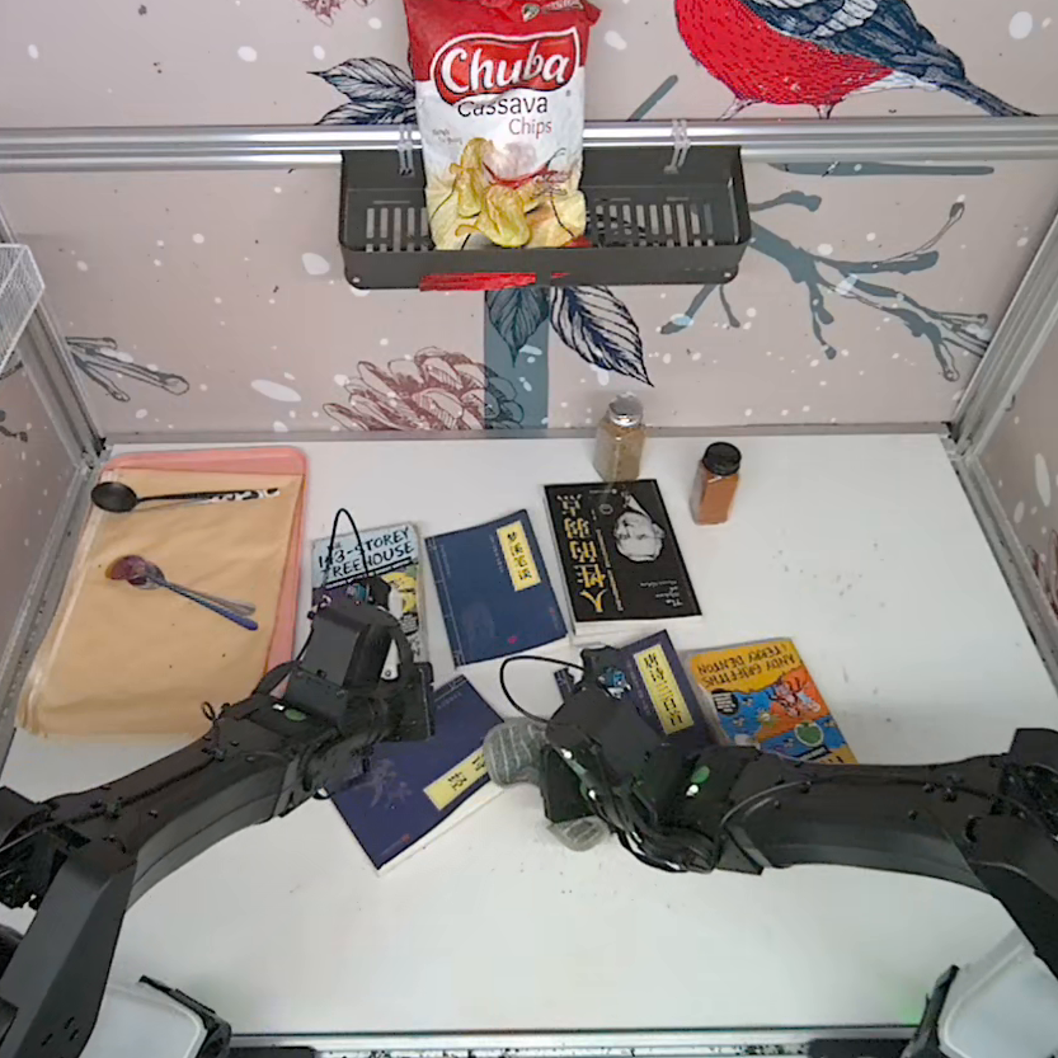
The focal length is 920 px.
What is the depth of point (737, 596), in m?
1.078
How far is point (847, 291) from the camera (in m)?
1.150
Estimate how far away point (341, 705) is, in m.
0.697
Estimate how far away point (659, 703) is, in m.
0.952
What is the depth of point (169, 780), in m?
0.546
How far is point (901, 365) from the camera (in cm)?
123.0
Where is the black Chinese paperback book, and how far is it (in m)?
(621, 558), 1.085 m
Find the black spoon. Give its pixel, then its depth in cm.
(113, 495), 115.6 cm
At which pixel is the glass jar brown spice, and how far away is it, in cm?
(622, 429), 112.0 cm
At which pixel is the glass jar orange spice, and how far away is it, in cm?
(715, 483), 108.4 cm
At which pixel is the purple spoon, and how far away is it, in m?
(133, 569), 1.085 m
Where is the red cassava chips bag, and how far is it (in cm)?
(499, 75), 83.0 cm
